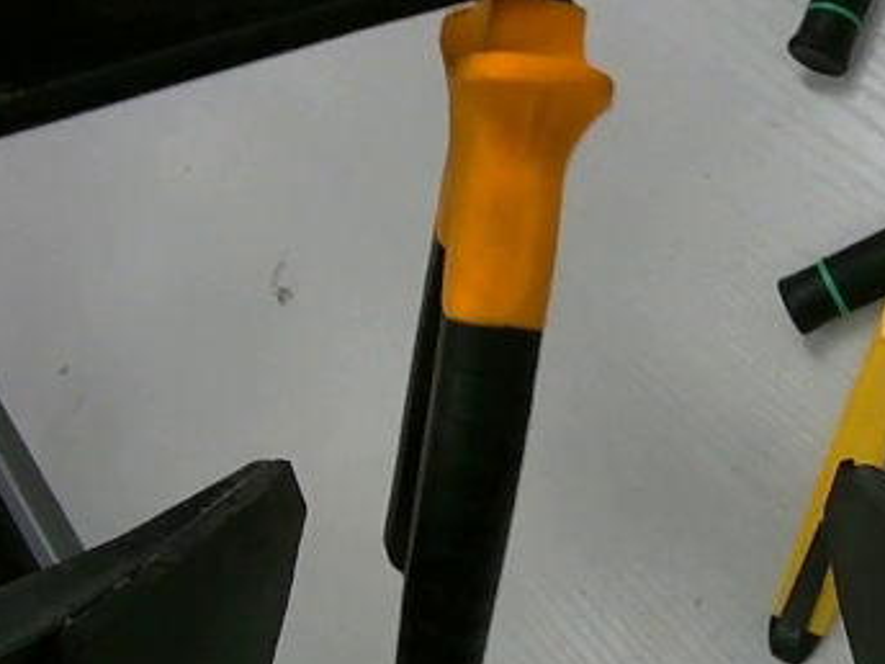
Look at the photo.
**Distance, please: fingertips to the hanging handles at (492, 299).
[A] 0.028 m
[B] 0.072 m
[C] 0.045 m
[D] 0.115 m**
[C]

